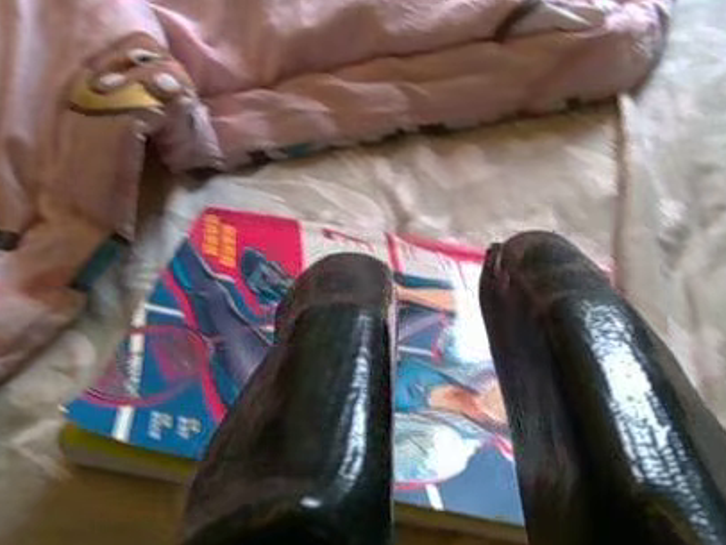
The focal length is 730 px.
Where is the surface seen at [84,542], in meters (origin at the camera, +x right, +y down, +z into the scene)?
(-0.105, 0.103, 0.277)

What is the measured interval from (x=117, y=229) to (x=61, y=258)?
0.027 m

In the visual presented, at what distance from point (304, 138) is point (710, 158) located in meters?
0.248

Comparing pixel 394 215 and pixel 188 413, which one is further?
pixel 394 215

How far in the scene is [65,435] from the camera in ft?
0.913

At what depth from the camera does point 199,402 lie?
11.34 inches

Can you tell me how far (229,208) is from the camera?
0.395 metres

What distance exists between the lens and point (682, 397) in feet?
0.205

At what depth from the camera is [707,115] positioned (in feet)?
1.512

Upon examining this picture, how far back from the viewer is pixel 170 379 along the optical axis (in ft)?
0.976

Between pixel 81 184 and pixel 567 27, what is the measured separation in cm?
29.8

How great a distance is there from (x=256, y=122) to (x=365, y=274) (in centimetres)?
35.1

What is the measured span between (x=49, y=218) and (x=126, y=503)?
0.145 metres

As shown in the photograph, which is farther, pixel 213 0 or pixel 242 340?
pixel 213 0

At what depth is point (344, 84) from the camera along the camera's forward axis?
432mm

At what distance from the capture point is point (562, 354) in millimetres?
67

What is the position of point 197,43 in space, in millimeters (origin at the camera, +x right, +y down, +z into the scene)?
(-94, -130, 426)

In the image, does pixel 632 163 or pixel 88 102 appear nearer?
pixel 88 102

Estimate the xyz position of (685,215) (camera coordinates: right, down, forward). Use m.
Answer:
(0.180, -0.032, 0.389)

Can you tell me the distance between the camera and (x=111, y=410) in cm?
28.3

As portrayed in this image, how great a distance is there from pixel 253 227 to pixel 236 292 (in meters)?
0.046
